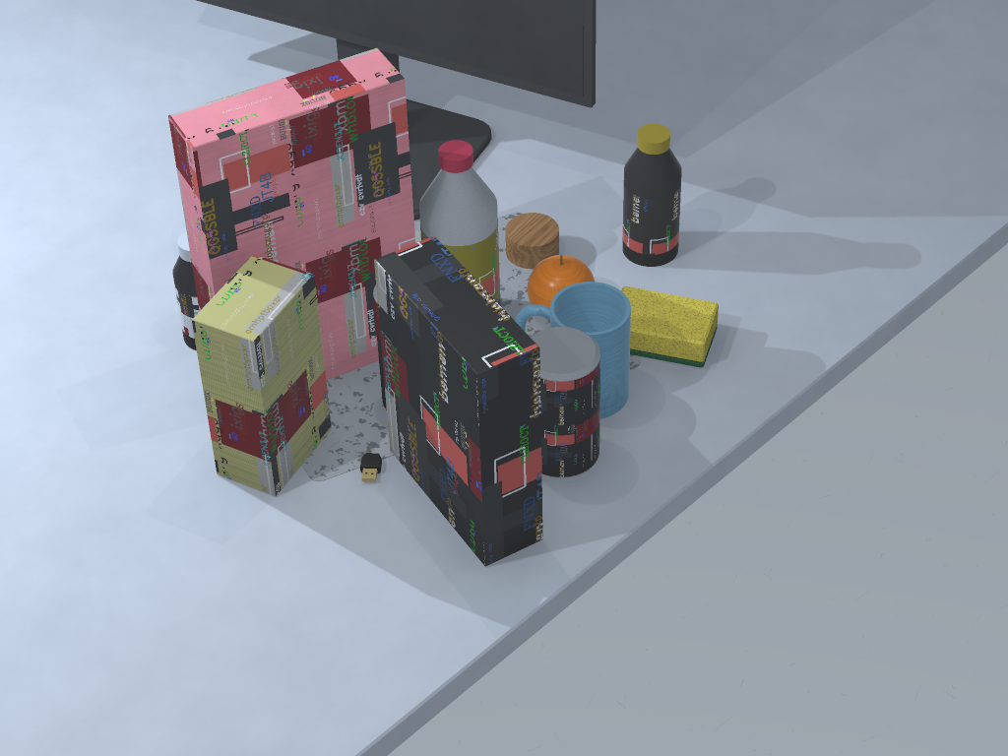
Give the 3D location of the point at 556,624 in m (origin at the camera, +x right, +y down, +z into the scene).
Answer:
(0.062, 0.291, 2.535)

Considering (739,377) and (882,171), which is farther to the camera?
(882,171)

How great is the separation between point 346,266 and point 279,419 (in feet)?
0.518

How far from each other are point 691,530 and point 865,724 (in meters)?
0.350

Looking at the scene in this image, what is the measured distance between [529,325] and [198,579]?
0.410m

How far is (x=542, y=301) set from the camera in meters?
1.951

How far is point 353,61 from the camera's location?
1.780 m

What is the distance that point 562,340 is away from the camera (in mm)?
1785

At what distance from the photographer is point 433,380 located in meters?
1.703

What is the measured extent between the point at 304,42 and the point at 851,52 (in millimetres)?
588

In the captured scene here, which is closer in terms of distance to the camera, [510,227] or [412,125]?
[510,227]

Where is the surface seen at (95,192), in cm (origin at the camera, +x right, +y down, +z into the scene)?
(-40.7, -18.5, 214.1)

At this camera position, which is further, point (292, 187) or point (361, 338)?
point (361, 338)

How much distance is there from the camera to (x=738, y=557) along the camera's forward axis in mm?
2605

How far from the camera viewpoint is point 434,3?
6.590 feet

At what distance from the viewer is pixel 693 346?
1917 mm

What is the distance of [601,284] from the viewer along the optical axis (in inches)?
73.46
